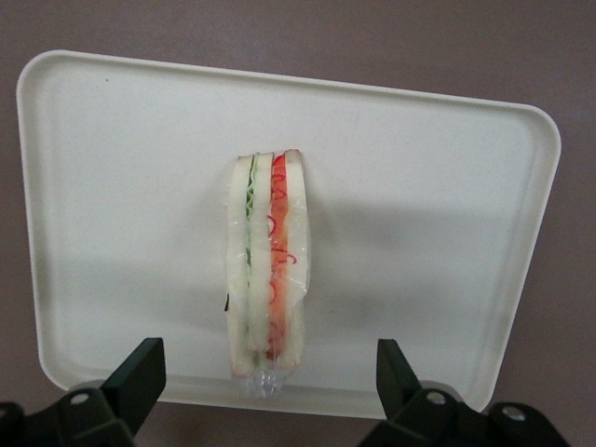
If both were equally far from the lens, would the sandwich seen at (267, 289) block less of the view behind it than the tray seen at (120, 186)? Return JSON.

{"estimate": "yes"}

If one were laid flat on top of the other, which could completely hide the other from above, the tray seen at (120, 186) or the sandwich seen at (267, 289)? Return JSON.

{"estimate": "the tray"}

